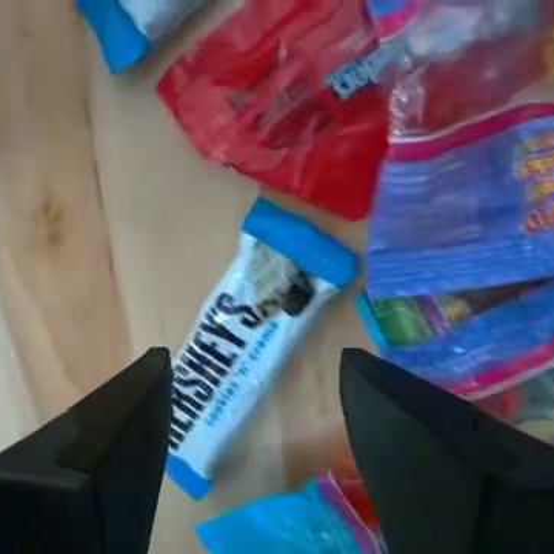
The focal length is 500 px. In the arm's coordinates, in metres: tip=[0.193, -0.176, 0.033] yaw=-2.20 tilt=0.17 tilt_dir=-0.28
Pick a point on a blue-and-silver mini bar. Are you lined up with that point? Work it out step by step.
Blue-and-silver mini bar: at (245, 342)
Going straight down, the gripper lands at: (254, 327)
Error right in the image: about -0.002 m
Error up in the image: about -0.005 m
Image right, in the arm's axes = (cos(yaw), sin(yaw)) = (cos(-2.20), sin(-2.20)) = (-0.589, -0.808)
Image up, in the arm's axes = (-sin(yaw), cos(yaw)) = (0.808, -0.589)
Move = error right * image right + error up * image up = -0.002 * (-0.589, -0.808) + (-0.005) * (0.808, -0.589) = (-0.003, 0.005) m
Target = tip + move = (0.193, -0.176) + (-0.003, 0.005) = (0.190, -0.171) m
Distance to move = sqrt((-0.003)^2 + 0.005^2) = 0.006 m
Lined up (within 0.02 m)? 0.006 < 0.02, so yes
